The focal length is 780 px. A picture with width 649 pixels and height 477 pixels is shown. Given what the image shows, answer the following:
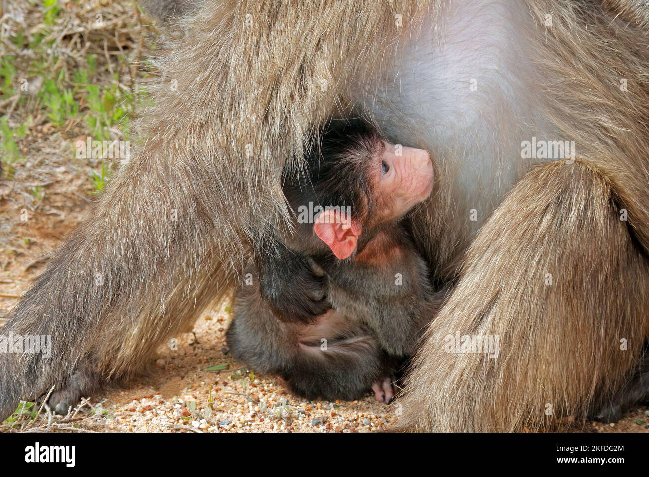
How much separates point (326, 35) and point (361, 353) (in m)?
1.42

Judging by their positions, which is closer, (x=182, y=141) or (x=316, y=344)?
(x=182, y=141)

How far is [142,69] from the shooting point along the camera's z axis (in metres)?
3.90

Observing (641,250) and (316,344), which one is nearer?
(641,250)

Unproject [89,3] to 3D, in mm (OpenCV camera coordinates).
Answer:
(-1751, -1751, 5812)

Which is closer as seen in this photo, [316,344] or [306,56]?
[306,56]

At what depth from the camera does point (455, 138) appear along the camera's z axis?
3086 mm

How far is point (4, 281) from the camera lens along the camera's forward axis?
14.7ft

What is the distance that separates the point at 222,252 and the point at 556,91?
4.82 feet

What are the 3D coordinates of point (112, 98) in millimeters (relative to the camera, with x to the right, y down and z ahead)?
(-1450, -958, 5336)

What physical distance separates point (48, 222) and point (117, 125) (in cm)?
74

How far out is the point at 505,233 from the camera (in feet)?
9.39

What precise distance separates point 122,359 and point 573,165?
2.00m

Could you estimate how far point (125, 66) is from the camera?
5613 mm

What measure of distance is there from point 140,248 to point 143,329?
16.2 inches

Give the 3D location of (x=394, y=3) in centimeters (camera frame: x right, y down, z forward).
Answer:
(26, -87, 289)

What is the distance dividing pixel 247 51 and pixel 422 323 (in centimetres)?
133

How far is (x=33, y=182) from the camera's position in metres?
4.91

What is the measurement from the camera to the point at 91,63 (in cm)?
558

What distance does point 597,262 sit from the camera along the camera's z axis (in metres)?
2.81

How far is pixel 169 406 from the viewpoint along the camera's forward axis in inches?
130
